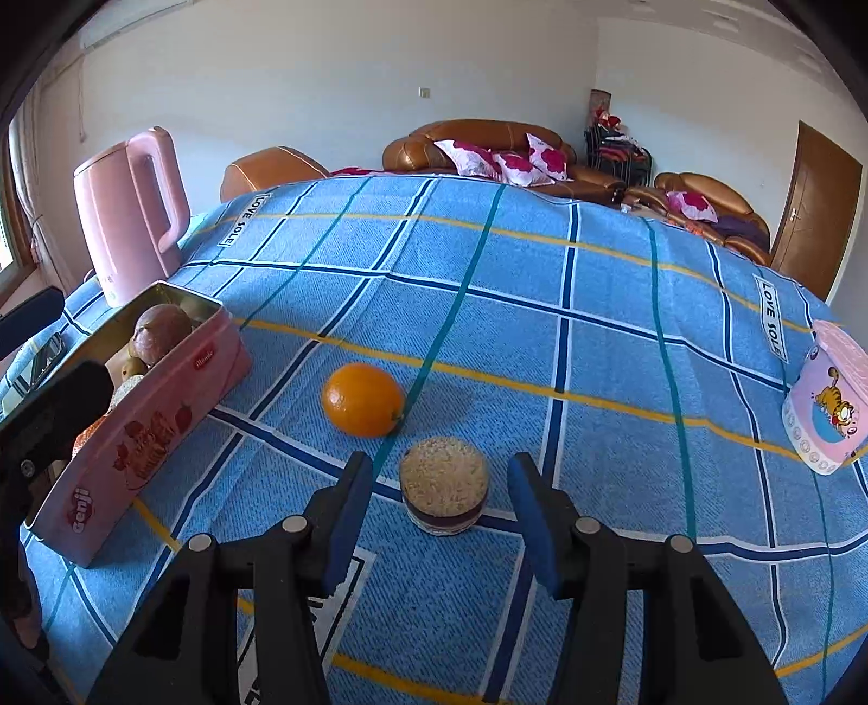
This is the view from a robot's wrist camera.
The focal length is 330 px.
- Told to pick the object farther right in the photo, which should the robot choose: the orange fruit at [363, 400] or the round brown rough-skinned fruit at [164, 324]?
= the orange fruit
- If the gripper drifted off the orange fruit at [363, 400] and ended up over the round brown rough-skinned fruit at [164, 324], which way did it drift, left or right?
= left
